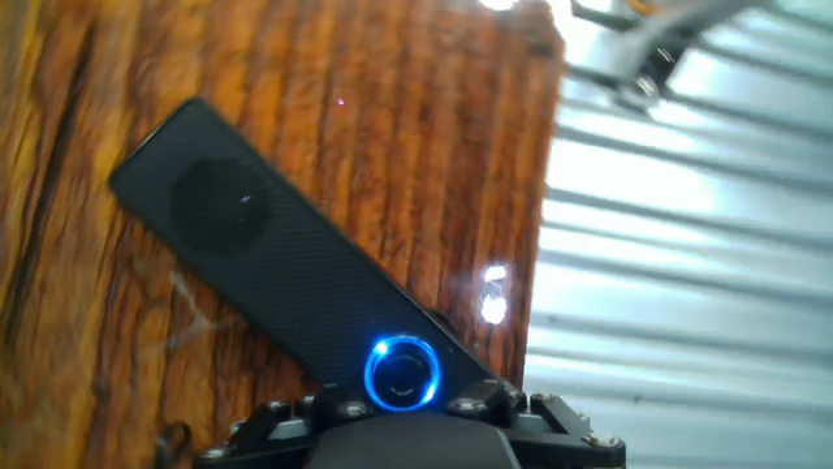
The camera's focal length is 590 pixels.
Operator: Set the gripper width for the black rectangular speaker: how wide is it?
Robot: 5.8 centimeters
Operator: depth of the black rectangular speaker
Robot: 26.5 centimeters
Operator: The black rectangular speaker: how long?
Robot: 17.8 centimeters
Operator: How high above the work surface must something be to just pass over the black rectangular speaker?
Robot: 6.5 centimeters
